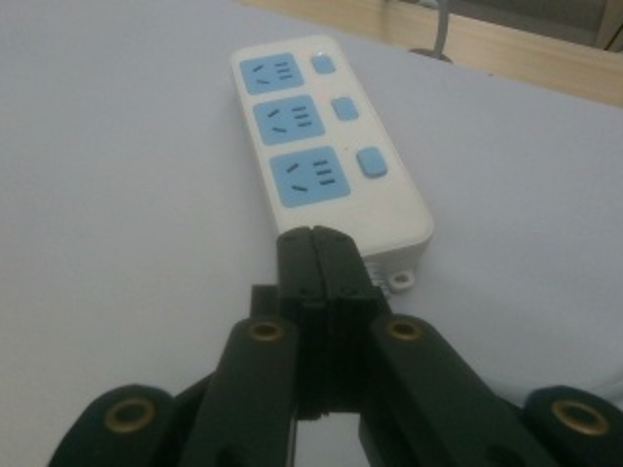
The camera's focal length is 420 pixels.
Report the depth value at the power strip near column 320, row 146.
Approximately 0.223 m.
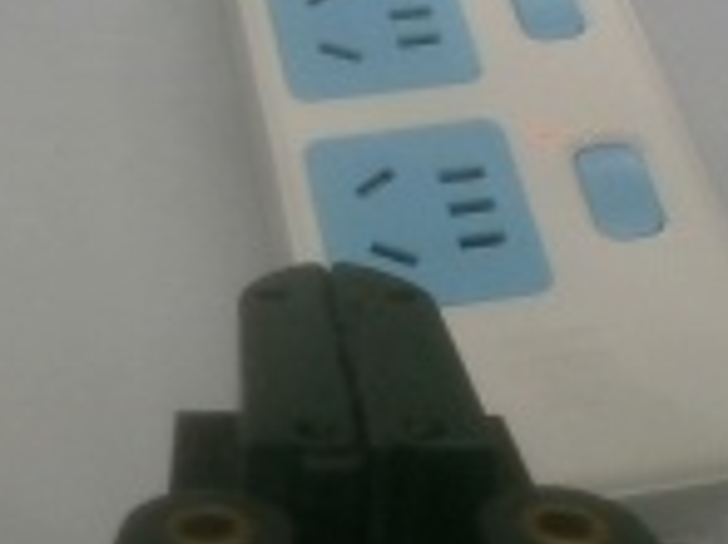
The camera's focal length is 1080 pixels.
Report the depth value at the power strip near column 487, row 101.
Approximately 0.189 m.
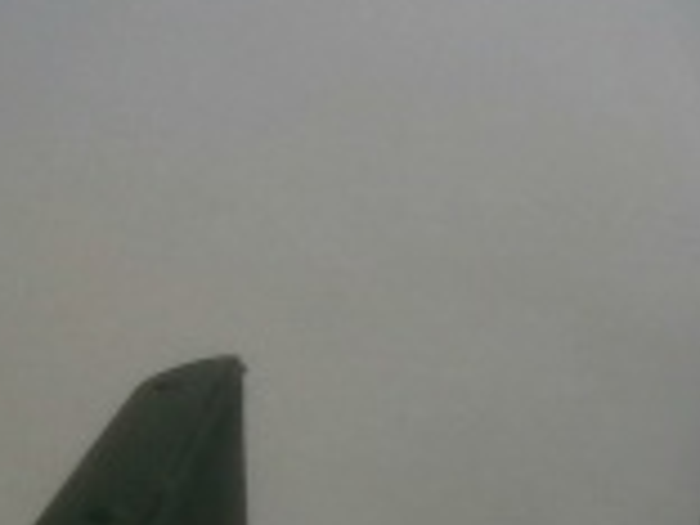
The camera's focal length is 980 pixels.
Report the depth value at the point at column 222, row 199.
Approximately 0.255 m.
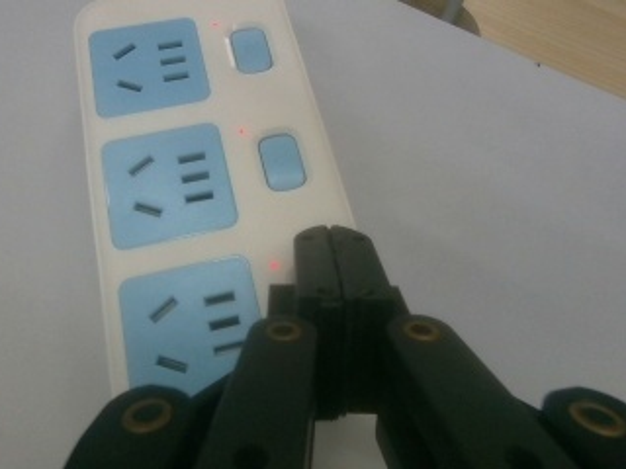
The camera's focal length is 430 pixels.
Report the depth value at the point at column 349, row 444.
Approximately 0.126 m.
